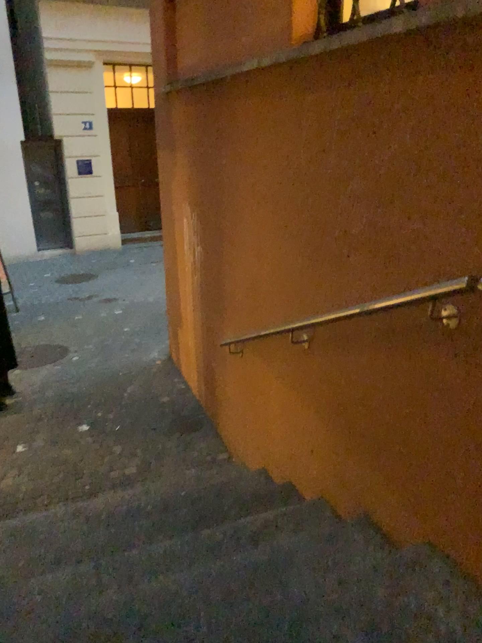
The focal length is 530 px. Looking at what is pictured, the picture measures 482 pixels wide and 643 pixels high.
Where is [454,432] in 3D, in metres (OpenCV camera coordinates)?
(0.63, 0.34, 1.55)

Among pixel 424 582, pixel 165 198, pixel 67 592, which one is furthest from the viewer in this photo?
pixel 165 198

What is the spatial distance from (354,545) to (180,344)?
127 inches

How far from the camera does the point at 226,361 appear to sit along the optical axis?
3551 millimetres

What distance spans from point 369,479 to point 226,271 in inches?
66.8

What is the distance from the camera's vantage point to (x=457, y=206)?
1430 mm

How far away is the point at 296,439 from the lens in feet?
8.65

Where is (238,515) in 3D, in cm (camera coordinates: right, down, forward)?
(-1, 95, 251)

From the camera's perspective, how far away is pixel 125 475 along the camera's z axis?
358 centimetres

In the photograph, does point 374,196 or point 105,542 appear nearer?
point 374,196

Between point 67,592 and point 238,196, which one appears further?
point 238,196

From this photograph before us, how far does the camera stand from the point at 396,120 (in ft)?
5.30

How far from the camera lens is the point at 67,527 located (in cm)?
269

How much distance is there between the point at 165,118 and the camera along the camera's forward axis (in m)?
4.36

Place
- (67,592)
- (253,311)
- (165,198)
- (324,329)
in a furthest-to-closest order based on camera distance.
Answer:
1. (165,198)
2. (253,311)
3. (324,329)
4. (67,592)

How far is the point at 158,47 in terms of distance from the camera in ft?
14.4

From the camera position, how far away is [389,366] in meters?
1.82

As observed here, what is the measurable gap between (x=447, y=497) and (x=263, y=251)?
4.99 feet

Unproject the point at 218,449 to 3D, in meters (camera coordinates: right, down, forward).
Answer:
(-0.16, 0.98, 3.84)

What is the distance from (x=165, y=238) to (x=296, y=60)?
2692 mm

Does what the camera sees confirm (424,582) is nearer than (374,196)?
Yes

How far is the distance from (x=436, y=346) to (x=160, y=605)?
1150 mm

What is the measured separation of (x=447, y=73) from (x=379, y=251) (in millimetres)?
582
